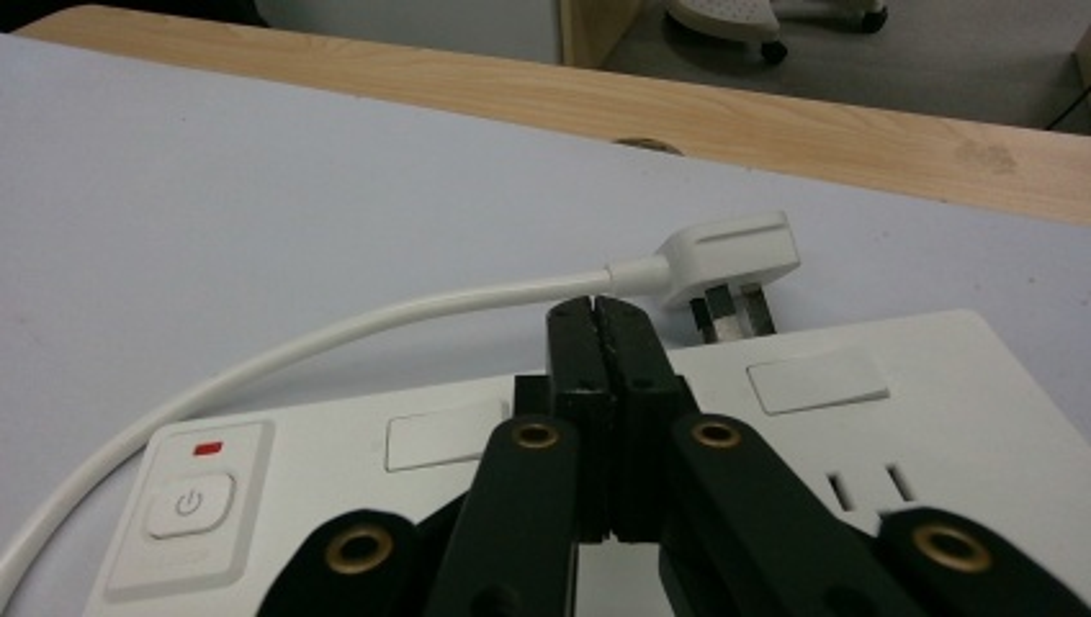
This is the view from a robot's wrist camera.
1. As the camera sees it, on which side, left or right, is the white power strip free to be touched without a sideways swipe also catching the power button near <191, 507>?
right
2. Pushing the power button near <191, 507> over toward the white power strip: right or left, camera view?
right
